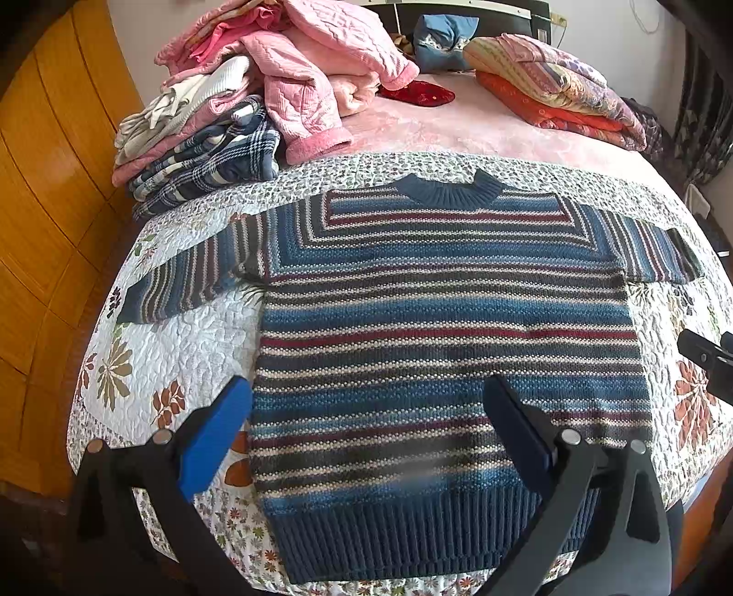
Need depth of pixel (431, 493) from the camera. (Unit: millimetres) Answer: Depth: 212 millimetres.
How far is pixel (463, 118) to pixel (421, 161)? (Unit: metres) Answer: About 0.315 metres, straight-line.
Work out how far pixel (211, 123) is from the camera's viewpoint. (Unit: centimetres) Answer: I'd say 44.0 centimetres.
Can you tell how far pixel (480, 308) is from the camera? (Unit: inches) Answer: Maybe 12.2 inches.
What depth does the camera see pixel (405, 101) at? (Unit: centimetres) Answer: Around 73.7 centimetres.
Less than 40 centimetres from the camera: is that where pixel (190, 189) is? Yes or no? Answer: no
